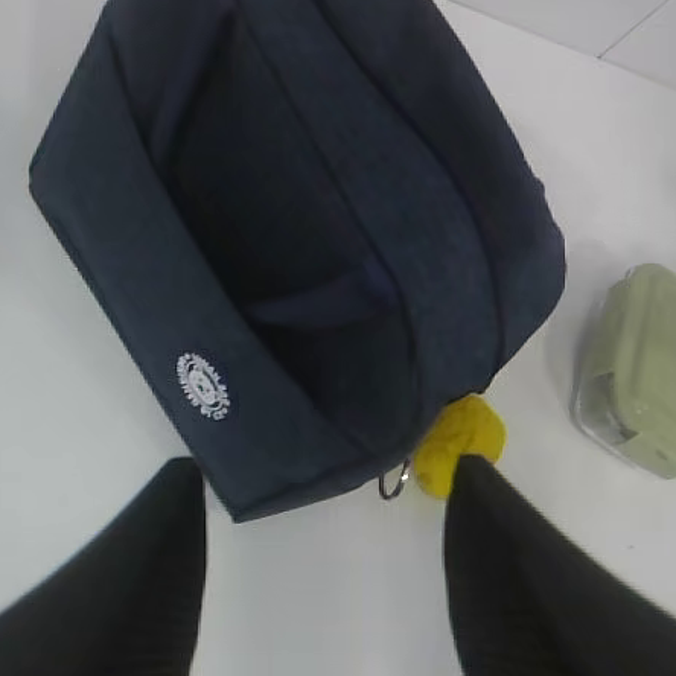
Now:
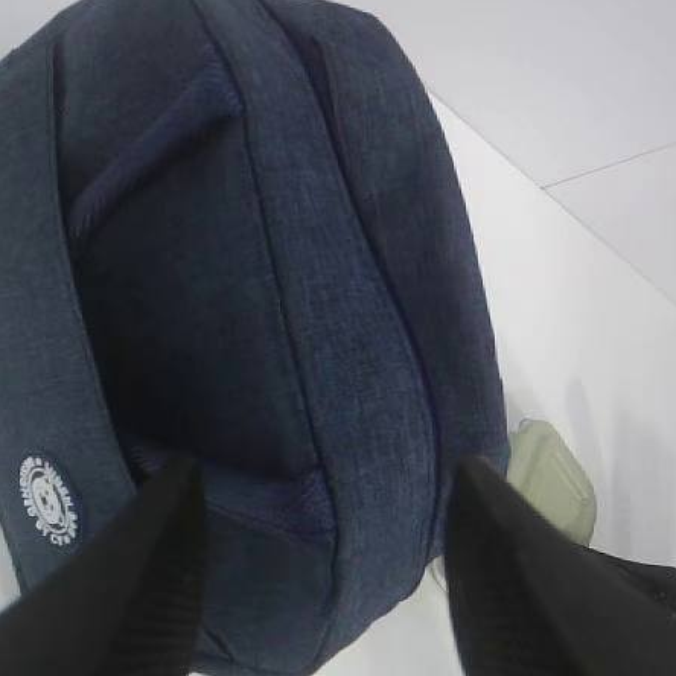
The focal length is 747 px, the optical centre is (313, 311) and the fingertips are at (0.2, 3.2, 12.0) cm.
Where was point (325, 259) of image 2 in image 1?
[340, 104]
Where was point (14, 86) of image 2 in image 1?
[89, 78]
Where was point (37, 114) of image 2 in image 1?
[109, 89]
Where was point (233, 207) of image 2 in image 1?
[256, 83]
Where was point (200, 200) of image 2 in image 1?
[233, 92]
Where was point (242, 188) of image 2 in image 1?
[257, 65]
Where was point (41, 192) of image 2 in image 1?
[127, 139]
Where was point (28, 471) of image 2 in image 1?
[183, 369]
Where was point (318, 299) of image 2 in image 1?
[341, 134]
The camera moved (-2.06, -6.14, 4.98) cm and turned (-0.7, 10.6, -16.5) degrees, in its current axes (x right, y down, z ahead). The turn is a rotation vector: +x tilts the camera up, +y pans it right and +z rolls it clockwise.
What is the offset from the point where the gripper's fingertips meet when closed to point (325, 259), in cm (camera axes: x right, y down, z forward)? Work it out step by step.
Match in image 1: (340, 104)
Lens distortion: small
Corrected for the turn = (340, 104) rotated by (0.7, -10.6, 16.5) degrees = (263, 90)
Parallax in y = 90 − 259 = -169 px
Pixels from centre = 90 − 311 = -221 px
Depth = (focal length × move down − pixels from centre × move ahead) / parallax = (747 × (-6.14) − (-221) × 4.98) / (-169) = (-4586.58 − (-1100.58)) / (-169) = -3486 / (-169) = 20.6 cm
Right of the camera = (x − centre x) × depth / focal length = (325 − 313) × 20.6 / 747 = 0.3 cm
Down from the camera = (y − centre y) × depth / focal length = (259 − 311) × 20.6 / 747 = -1.4 cm
Offset = (right, down, depth) − fingertips = (0.3, -1.4, 20.6) − (0.2, 3.2, 12.0) = (0.1, -4.6, 8.6) cm
Between the fingers? no
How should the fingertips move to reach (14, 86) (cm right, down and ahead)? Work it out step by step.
Match in image 1: (89, 78)
Lens distortion: small
Corrected for the turn = (89, 78) rotated by (0.7, -10.6, 16.5) degrees = (14, -27)
Parallax in y = -27 − 86 = -113 px
Pixels from centre = -27 − 311 = -338 px
Depth = (focal length × move down − pixels from centre × move ahead) / parallax = (747 × (-6.14) − (-338) × 4.98) / (-113) = (-4586.58 − (-1683.24)) / (-113) = -2903.34 / (-113) = 25.7 cm
Right of the camera = (x − centre x) × depth / focal length = (14 − 313) × 25.7 / 747 = -10.3 cm
Down from the camera = (y − centre y) × depth / focal length = (86 − 311) × 25.7 / 747 = -7.7 cm
Offset = (right, down, depth) − fingertips = (-10.3, -7.7, 25.7) − (0.2, 3.2, 12.0) = (-10.5, -10.9, 13.7) cm
Between the fingers? no
